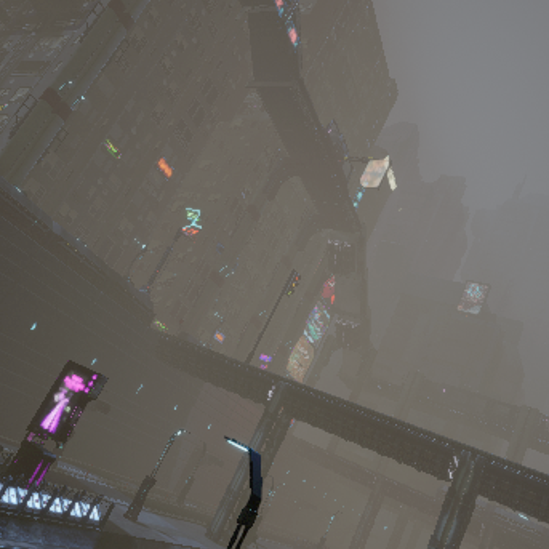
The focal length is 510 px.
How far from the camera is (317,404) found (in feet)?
115

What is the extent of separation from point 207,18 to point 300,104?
13.8 meters

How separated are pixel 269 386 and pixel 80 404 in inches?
719

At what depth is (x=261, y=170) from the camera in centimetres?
6792

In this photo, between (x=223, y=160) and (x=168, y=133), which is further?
(x=223, y=160)

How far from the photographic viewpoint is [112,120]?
4772cm

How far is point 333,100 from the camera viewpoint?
8230 centimetres

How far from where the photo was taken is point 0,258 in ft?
102

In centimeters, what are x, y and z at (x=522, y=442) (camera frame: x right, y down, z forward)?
(3410, 2340, 6964)

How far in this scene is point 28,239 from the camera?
1271 inches

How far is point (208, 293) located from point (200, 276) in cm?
730

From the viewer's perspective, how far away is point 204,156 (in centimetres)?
7295

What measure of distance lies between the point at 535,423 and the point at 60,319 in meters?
64.7

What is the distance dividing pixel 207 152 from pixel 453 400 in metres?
51.9

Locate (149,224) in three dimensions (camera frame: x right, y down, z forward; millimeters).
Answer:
(-13604, -5134, 55827)

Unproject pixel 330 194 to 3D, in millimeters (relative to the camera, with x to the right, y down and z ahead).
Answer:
(6636, -9349, 63259)

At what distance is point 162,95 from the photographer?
51537mm

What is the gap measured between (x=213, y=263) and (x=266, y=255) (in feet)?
45.1

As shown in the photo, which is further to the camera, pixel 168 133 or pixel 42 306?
pixel 168 133

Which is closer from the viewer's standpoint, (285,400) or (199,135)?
(285,400)

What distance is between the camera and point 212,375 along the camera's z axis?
40.1m

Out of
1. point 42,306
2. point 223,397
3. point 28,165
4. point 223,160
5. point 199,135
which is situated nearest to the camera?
point 42,306

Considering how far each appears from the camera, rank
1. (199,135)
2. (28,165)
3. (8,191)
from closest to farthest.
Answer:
1. (8,191)
2. (28,165)
3. (199,135)
